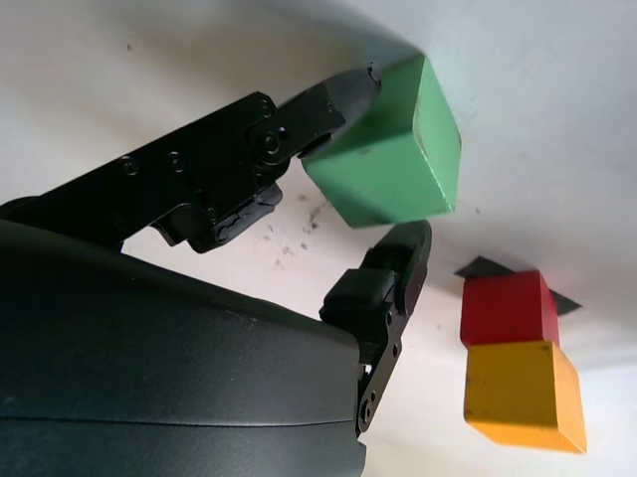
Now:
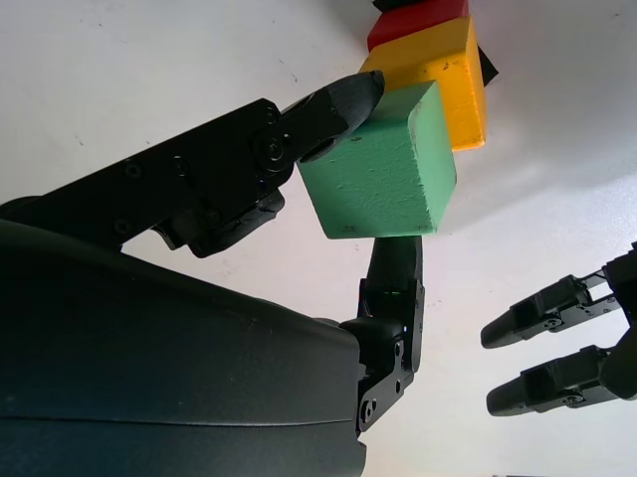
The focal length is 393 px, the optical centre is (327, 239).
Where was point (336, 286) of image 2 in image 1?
[447, 403]
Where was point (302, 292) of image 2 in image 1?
[415, 405]
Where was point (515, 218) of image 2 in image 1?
[614, 375]
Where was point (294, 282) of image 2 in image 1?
[407, 400]
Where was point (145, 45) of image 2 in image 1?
[253, 288]
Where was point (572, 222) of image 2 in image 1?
out of view
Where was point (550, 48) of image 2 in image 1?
[622, 291]
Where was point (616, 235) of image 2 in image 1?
out of view
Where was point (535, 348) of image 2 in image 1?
out of view
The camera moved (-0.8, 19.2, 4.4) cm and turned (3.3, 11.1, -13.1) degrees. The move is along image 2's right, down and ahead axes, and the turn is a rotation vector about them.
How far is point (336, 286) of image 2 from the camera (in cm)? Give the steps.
Match in image 1: (447, 403)
Lens distortion: small
Without the rotation = (447, 403) rotated by (-3.3, -11.1, 13.1) degrees = (328, 439)
Shift in y = 439 - 286 = 153 px
Pixels from centre = 439 - 239 = 200 px
Depth = (focal length * move down - pixels from centre * move ahead) / shift = (393 * 19.2 - 200 * 4.4) / 153 = (7545.6 - 880) / 153 = 6665.6 / 153 = 43.6 cm
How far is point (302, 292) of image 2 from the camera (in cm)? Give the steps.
Match in image 1: (415, 405)
Lens distortion: small
Without the rotation = (415, 405) rotated by (-3.3, -11.1, 13.1) degrees = (297, 437)
Shift in y = 437 - 292 = 145 px
Pixels from centre = 437 - 239 = 198 px
Depth = (focal length * move down - pixels from centre * move ahead) / shift = (393 * 19.2 - 198 * 4.4) / 145 = (7545.6 - 871.2) / 145 = 6674.4 / 145 = 46.0 cm
